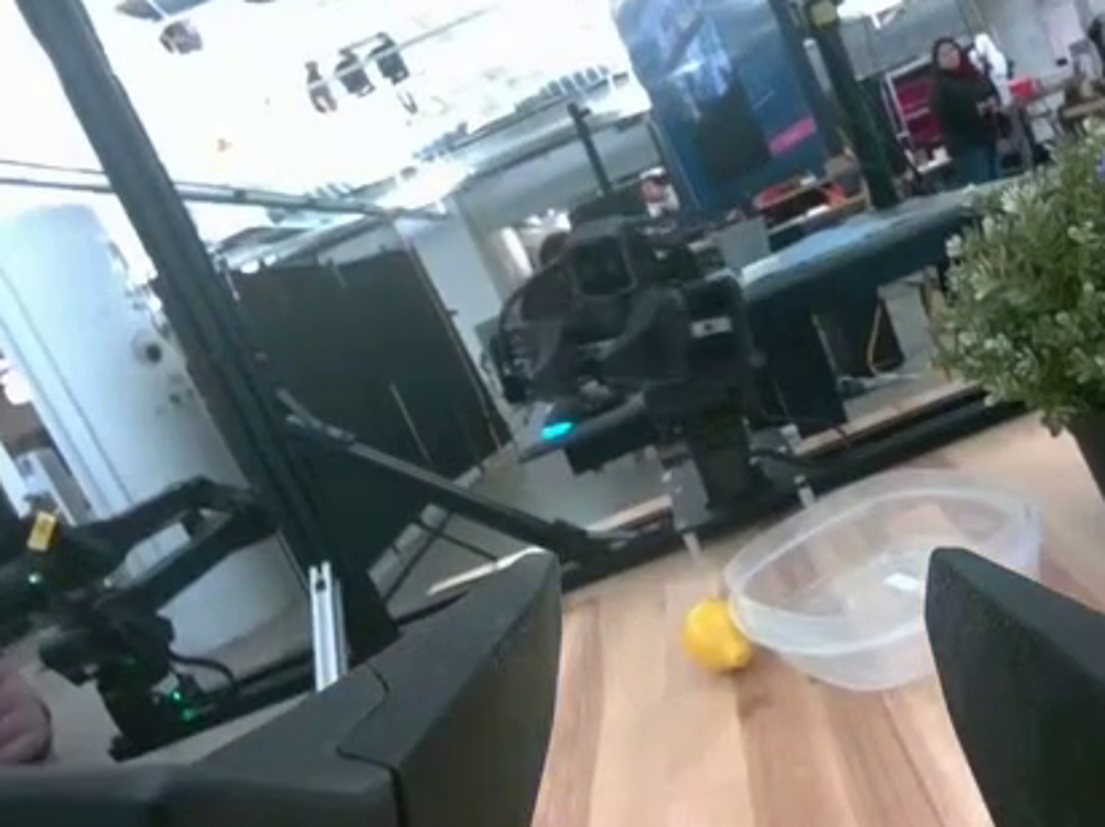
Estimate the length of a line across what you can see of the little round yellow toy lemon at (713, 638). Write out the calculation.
True size ~ 4.5 cm
Edges: (694, 606), (732, 670)
Size in pixels = sqrt((732 - 694)**2 + (670 - 606)**2) = 74 px
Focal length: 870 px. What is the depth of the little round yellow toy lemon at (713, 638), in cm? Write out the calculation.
Distance from the camera = focal length * true size / size in pixels = 870 * 4.5 / 74 = 52.9 cm
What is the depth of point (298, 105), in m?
4.583
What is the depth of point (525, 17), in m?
4.694
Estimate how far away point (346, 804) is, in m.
0.051
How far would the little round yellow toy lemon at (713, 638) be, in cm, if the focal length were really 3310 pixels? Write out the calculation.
Distance from the camera = focal length * true size / size in pixels = 3310 * 4.5 / 74 = 201.3 cm
